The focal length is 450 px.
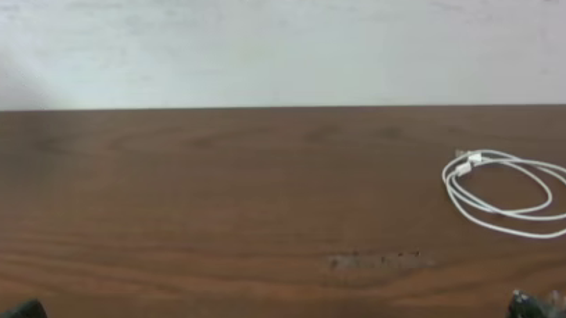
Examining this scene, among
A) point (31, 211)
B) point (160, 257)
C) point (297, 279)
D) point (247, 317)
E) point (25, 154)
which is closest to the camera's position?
point (247, 317)

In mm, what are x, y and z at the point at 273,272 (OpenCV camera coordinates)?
(-7, 89, 346)

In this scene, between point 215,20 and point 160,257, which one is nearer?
point 160,257

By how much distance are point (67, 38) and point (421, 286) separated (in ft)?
1.754

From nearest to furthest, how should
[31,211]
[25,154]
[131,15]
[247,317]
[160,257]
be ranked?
[247,317]
[160,257]
[31,211]
[25,154]
[131,15]

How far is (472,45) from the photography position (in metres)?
0.577

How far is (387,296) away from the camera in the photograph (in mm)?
322

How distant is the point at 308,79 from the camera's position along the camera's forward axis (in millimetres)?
608

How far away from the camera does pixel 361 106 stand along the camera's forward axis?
62.0 centimetres

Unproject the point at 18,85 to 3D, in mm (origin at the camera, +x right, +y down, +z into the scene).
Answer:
(-377, -105, 631)

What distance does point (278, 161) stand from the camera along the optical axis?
493mm

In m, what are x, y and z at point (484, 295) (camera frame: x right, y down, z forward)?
(0.144, 0.097, 0.320)

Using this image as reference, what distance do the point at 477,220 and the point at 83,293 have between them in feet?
1.080

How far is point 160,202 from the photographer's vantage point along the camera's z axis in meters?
0.434

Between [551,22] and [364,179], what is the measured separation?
32.0 cm

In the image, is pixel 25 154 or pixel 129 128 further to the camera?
pixel 129 128

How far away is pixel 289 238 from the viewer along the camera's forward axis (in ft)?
1.249

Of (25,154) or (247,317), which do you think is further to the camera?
(25,154)

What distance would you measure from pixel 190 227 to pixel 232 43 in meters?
0.284

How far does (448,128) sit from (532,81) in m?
0.143

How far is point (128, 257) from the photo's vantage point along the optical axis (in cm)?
36.4

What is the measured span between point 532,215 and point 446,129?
0.173 metres

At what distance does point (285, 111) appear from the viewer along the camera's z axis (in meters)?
0.610
